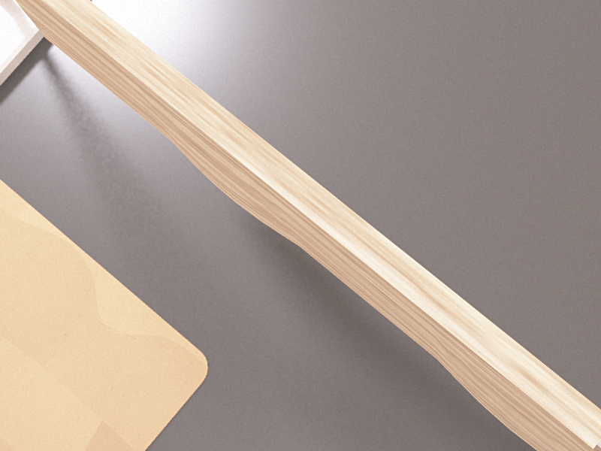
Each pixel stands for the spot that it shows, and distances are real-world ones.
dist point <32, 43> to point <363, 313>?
0.235 m
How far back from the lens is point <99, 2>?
0.838 m
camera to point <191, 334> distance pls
0.774 m
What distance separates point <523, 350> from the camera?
0.497 m
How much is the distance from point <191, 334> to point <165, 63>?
0.247 m
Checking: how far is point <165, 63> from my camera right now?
0.554 m
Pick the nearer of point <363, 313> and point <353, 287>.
Point <353, 287>
